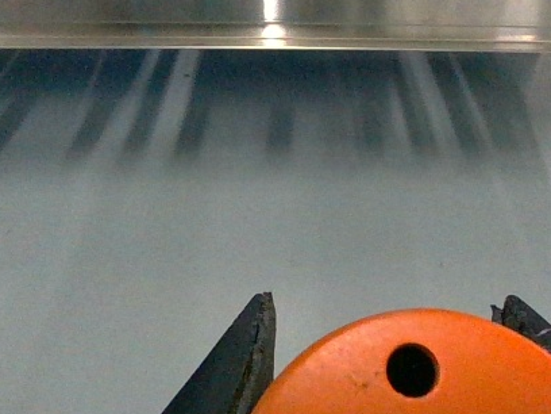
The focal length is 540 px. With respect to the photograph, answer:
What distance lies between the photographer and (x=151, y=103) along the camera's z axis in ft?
3.620

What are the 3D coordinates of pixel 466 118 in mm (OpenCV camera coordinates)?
(370, -171, 1029)

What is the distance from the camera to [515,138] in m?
0.978

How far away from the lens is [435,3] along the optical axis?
2.142 feet

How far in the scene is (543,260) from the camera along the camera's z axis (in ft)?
2.519

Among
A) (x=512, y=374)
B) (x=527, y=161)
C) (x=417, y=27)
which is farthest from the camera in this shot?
(x=527, y=161)

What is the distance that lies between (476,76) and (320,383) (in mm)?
1200

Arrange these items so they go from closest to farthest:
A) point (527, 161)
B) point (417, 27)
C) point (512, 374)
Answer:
point (512, 374) < point (417, 27) < point (527, 161)

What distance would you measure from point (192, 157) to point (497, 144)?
1.808 ft

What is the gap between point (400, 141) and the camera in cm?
97.8

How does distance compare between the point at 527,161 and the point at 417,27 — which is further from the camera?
the point at 527,161

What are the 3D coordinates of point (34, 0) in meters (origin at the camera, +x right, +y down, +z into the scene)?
(-0.288, -0.247, 0.667)

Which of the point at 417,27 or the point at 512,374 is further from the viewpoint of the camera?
the point at 417,27

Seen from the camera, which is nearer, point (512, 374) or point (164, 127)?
point (512, 374)

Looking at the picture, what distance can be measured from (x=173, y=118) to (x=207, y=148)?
124 mm

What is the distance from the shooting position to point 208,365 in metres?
0.079

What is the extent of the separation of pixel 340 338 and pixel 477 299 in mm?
722

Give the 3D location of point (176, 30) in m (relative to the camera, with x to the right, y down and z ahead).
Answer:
(-0.123, -0.220, 0.685)

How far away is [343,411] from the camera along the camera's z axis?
63mm

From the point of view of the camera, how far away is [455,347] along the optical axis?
0.212ft

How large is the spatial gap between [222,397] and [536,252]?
811 mm

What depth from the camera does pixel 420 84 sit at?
44.25 inches

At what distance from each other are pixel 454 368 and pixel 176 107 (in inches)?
41.89
